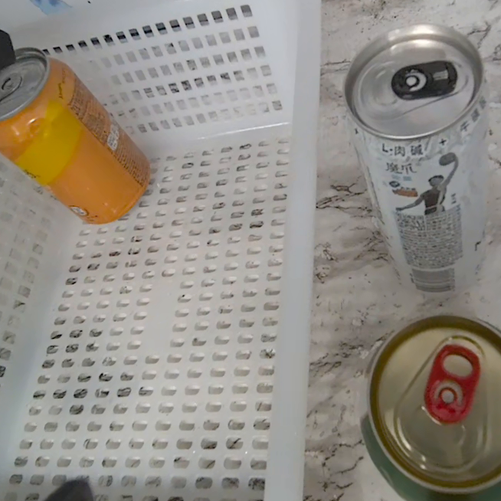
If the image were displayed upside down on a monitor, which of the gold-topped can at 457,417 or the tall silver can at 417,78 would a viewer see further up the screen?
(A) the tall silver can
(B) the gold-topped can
(B) the gold-topped can
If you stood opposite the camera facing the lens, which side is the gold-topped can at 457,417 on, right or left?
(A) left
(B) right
(A) left
